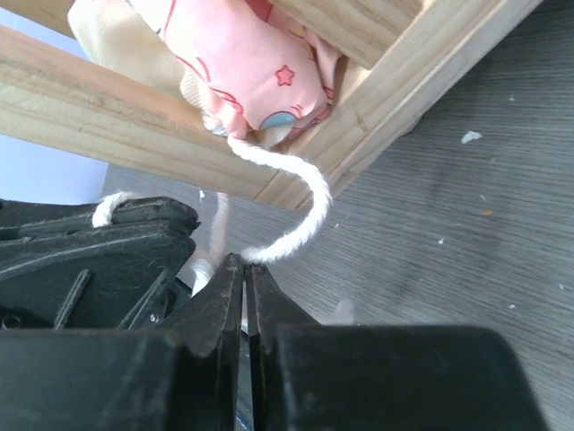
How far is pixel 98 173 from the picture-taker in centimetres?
72.2

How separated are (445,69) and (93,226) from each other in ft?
0.45

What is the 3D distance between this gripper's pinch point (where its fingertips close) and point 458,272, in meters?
0.14

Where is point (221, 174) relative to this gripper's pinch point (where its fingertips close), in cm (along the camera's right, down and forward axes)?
(-0.9, -3.6, 0.2)

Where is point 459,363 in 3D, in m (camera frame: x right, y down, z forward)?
(0.015, 0.013, 0.034)

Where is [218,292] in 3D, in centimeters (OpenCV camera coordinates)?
(-1.9, 2.1, 10.5)

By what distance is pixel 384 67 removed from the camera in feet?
0.46

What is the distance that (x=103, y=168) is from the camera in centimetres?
72.8

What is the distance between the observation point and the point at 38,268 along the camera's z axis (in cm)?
11.6

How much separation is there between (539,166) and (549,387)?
0.11m

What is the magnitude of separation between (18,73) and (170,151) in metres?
0.05

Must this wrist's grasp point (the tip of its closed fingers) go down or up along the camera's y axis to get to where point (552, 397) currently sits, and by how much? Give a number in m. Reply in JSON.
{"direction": "down", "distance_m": 0.064}

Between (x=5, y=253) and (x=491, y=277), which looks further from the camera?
(x=491, y=277)

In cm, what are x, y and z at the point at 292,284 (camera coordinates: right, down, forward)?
(0.4, 5.5, 31.2)

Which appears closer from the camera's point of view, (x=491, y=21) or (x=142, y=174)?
(x=491, y=21)

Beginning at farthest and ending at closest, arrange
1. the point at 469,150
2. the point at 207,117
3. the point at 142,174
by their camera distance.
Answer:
the point at 142,174
the point at 469,150
the point at 207,117

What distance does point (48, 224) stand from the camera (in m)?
0.12

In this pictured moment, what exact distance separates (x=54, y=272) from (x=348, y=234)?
203 mm

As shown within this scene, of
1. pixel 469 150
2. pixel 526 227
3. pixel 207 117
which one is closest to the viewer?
pixel 207 117

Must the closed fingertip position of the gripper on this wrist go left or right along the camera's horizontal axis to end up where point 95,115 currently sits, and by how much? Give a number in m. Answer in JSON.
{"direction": "left", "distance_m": 0.040}

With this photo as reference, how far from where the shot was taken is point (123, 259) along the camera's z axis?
0.11 m

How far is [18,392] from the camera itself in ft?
0.10

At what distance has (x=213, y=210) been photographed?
403mm

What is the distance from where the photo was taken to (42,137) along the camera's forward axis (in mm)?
109

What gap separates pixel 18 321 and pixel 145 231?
2.71 inches

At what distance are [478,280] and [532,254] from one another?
2.9cm

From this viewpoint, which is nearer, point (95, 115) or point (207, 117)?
point (95, 115)
